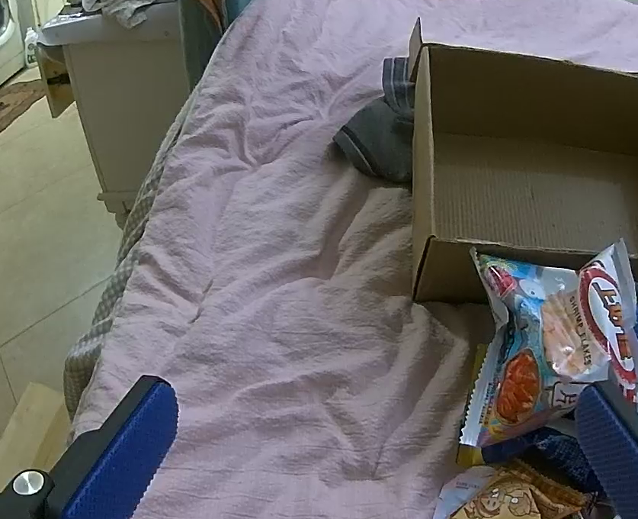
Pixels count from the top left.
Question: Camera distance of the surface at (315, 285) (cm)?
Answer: I'd say 34.7 centimeters.

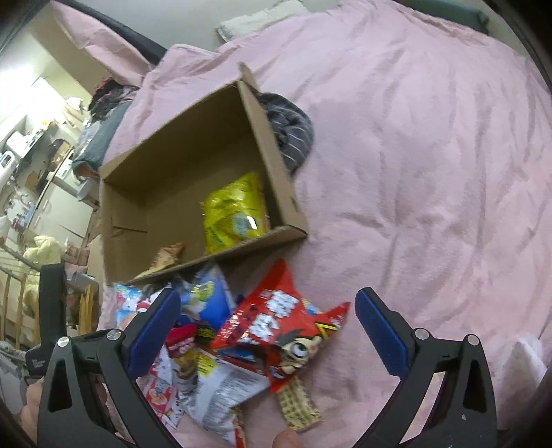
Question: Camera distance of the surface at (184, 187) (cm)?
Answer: I'd say 32.4 centimeters.

